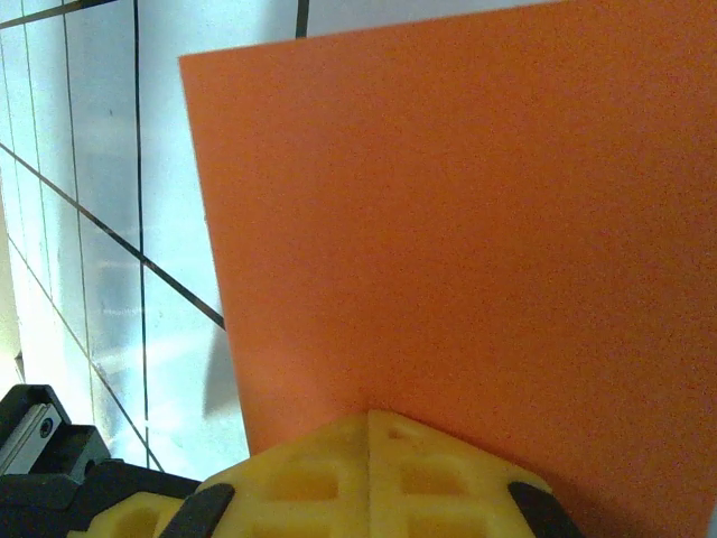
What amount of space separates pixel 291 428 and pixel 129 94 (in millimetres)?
146

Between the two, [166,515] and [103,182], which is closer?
[166,515]

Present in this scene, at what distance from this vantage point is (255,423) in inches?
4.69

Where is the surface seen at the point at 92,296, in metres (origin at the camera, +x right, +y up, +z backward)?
(-0.156, -0.013, -0.257)

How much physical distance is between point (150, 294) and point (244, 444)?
0.267 ft

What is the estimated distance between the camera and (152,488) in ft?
0.392

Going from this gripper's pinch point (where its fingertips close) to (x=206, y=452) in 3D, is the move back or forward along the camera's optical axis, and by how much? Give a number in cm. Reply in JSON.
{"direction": "forward", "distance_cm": 7.3}

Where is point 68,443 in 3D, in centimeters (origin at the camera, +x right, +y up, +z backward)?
(-9.6, -5.6, -14.5)

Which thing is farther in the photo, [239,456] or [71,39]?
[71,39]

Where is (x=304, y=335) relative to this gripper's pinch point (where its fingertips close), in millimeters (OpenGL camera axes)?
(-14, 21, -2)

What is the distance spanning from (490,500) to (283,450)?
0.111 feet

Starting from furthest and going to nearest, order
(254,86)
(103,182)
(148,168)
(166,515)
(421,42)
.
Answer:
(103,182)
(148,168)
(166,515)
(254,86)
(421,42)

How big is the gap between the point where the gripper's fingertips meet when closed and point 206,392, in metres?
0.087

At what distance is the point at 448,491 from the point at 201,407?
0.119 m

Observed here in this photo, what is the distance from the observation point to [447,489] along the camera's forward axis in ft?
0.230

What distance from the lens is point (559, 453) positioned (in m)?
0.065

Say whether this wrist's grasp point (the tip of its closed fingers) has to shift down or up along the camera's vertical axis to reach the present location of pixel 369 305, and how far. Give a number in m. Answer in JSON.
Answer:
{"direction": "up", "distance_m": 0.029}

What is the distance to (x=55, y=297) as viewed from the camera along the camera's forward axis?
13.35 inches

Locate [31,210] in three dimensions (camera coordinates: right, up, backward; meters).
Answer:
(-0.267, 0.052, -0.358)

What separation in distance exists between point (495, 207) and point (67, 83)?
10.27 inches

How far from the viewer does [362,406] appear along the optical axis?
90 mm

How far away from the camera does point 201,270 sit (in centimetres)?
14.7

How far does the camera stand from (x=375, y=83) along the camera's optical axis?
67 mm

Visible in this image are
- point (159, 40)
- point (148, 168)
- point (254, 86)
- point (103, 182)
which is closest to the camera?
point (254, 86)

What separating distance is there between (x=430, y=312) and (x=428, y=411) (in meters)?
0.020

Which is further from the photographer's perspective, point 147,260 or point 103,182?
point 103,182

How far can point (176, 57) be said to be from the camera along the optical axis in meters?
0.140
